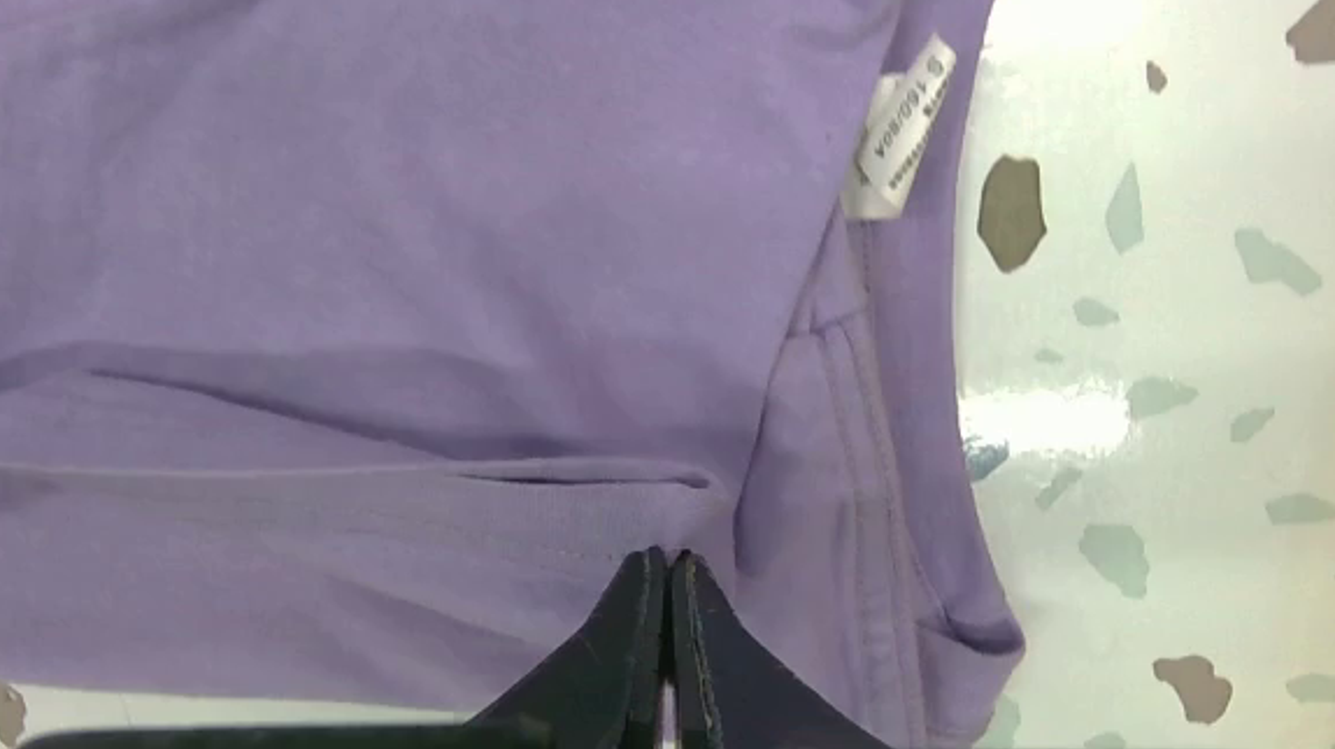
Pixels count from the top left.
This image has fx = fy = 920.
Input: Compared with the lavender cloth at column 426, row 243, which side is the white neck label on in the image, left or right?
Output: right
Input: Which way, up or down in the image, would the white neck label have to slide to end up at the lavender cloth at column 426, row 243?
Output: down
